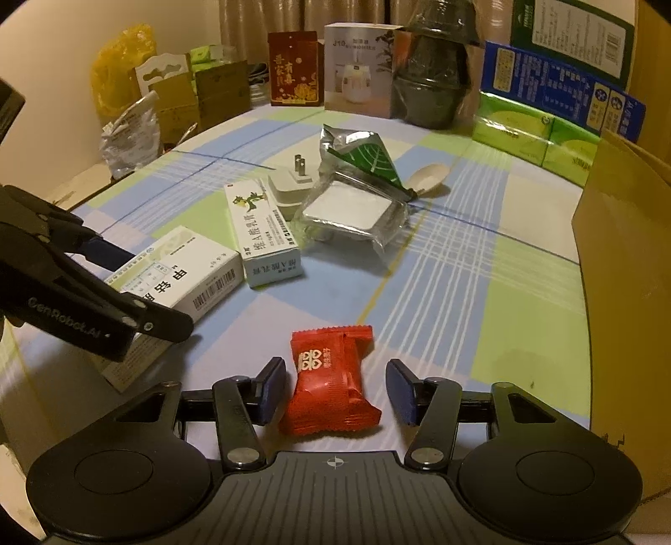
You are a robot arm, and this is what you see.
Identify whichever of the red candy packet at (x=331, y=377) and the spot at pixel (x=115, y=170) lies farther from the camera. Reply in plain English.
Between the red candy packet at (x=331, y=377) and the spot at pixel (x=115, y=170), the greater distance from the camera belongs to the spot at pixel (x=115, y=170).
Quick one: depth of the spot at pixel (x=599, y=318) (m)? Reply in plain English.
From the viewpoint of this photo, the spot at pixel (x=599, y=318) is 0.171m away.
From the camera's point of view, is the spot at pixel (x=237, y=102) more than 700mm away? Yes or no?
Yes.
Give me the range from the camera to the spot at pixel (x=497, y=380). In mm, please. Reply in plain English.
The distance from the camera to the spot at pixel (x=497, y=380) is 164mm.
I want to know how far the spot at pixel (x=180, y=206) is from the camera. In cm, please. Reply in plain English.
The spot at pixel (x=180, y=206) has a depth from the camera of 30.2cm.
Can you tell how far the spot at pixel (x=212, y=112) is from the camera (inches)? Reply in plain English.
From where the picture was taken, the spot at pixel (x=212, y=112) is about 40.9in away.
